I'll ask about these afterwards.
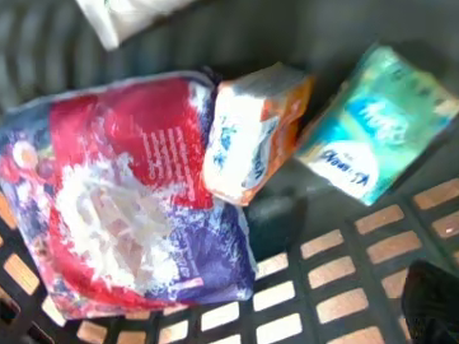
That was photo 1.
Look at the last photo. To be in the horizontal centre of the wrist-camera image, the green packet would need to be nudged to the left.
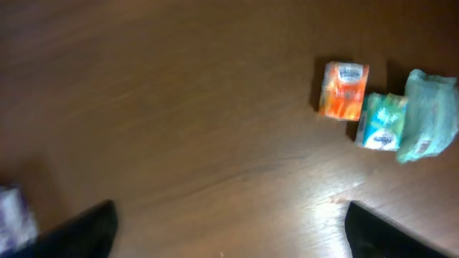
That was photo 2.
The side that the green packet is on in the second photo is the right.
